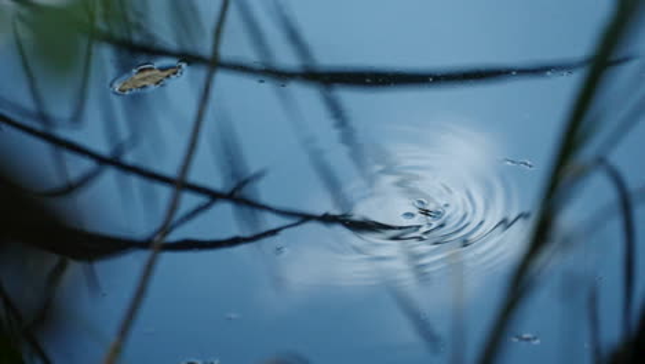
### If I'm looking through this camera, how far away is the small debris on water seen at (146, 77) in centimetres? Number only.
63.8

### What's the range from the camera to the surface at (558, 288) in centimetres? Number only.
50.9

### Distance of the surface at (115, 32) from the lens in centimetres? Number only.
66.8

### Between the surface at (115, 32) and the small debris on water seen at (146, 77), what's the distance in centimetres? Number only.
4.5

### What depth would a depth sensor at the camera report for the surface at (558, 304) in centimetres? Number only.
50.6

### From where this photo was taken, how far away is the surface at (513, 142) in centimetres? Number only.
57.9

